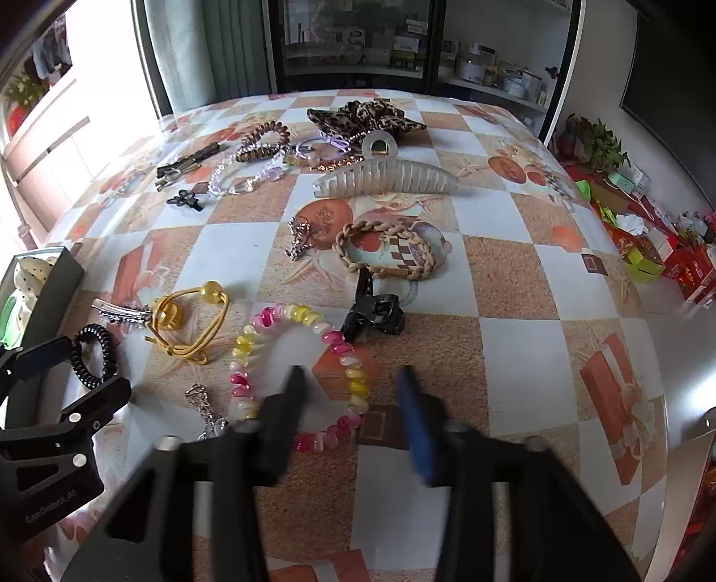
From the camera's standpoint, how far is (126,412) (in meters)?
0.112

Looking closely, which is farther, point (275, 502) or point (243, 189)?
point (243, 189)

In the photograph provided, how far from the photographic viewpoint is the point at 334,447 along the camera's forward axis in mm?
110

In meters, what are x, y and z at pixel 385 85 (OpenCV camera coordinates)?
(0.107, -0.687, 0.653)

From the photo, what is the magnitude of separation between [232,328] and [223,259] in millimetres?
53

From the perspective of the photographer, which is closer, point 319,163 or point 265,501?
point 265,501

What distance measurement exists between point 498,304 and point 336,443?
0.119 meters

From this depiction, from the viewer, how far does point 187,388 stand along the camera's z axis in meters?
0.122

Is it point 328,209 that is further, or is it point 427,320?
point 328,209

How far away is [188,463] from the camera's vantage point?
62 mm

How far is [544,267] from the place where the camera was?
161 millimetres

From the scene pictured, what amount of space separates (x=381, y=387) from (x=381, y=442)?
0.086 ft

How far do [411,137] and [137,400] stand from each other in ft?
1.107

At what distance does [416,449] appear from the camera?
0.259 feet

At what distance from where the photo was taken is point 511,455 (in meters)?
0.062

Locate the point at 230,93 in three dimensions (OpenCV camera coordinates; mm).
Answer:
(-278, -488, 448)

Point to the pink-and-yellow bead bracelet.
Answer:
[358, 389]

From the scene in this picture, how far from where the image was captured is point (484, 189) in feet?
0.679
